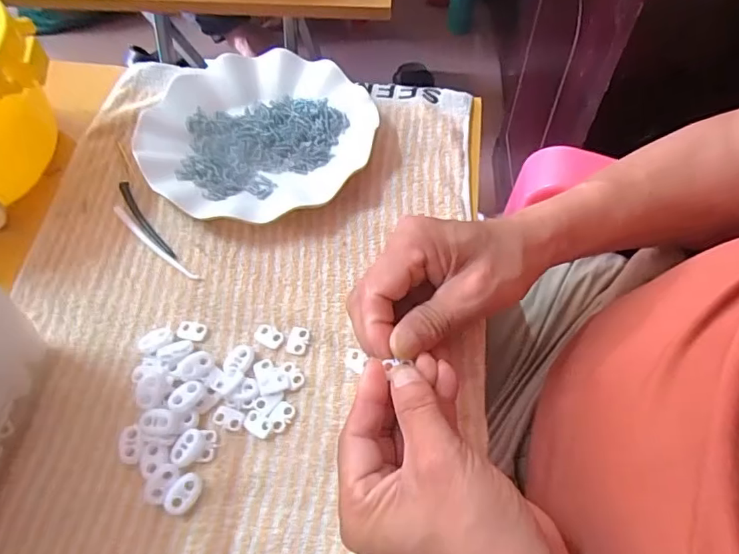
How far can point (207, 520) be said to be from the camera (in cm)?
28.7

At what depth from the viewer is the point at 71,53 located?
1193 millimetres

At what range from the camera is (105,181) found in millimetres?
414

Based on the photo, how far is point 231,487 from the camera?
0.968ft

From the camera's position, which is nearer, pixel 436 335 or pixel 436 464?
pixel 436 464

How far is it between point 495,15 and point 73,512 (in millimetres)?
1577

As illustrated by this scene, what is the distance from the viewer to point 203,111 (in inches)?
17.29

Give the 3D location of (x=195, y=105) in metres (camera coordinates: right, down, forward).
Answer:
(-0.147, -0.146, 0.440)

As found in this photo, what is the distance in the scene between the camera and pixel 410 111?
452 mm

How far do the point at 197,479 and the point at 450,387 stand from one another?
152mm

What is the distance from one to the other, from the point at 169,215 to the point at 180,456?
0.599 ft

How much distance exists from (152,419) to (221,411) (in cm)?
3.9

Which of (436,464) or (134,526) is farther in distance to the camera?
(134,526)

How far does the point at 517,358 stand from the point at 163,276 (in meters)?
0.273

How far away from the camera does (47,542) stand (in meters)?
0.283

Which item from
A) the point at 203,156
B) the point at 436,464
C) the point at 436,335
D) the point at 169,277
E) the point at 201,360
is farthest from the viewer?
the point at 203,156

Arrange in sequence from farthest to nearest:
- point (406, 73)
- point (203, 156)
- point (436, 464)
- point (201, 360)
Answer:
point (406, 73) → point (203, 156) → point (201, 360) → point (436, 464)

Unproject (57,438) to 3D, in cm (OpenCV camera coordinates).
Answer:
(-18.8, 9.7, 31.4)

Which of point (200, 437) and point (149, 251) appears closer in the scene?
point (200, 437)

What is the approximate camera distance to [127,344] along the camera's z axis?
34.0 cm

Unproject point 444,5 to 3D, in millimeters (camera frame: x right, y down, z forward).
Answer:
(234, -848, 1594)

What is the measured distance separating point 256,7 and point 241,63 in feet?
0.471

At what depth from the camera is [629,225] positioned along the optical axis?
340 millimetres
